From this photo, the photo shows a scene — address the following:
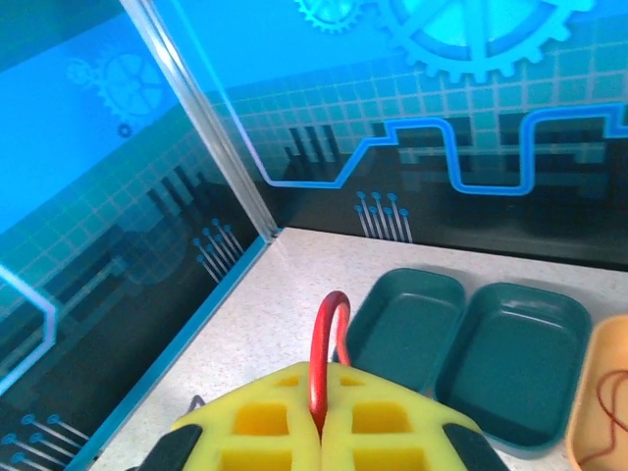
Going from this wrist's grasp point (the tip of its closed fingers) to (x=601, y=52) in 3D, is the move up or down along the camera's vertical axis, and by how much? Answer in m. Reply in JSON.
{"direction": "up", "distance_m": 0.260}

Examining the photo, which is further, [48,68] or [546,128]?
[48,68]

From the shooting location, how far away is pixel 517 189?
637 mm

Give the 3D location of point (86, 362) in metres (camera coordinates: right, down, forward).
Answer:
(-0.456, 0.246, 0.759)

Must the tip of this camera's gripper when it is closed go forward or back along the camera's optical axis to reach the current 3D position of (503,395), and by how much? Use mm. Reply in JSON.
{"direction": "forward", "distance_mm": 459}

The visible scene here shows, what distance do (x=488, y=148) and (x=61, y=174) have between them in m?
0.74

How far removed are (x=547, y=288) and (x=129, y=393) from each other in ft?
2.83

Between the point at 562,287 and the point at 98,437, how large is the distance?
3.065 ft

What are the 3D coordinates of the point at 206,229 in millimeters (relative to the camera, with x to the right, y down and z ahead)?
(-271, -26, 956)

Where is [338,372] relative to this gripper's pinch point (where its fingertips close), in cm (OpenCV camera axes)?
(0.4, -0.6, -0.9)

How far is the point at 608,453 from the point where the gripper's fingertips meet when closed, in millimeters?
557

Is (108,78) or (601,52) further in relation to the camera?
(108,78)

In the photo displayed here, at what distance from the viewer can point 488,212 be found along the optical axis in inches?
27.46

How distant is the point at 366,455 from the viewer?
5.9 cm

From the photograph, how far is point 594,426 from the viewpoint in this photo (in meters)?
0.49

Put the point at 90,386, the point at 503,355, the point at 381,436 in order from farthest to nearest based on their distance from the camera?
the point at 90,386 > the point at 503,355 > the point at 381,436

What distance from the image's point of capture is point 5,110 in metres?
0.61

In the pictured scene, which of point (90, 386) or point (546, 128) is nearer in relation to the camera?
point (546, 128)

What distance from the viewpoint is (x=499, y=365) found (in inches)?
23.04

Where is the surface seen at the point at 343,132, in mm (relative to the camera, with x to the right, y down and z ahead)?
(55, -206, 744)

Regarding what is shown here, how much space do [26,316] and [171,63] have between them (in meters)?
0.57

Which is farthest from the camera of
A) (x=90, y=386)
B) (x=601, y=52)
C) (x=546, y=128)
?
(x=90, y=386)

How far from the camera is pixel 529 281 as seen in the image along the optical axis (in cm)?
67.8

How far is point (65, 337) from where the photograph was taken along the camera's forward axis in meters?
0.72

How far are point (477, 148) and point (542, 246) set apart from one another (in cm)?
22.5

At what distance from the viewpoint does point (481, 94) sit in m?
0.56

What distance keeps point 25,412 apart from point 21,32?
0.65 metres
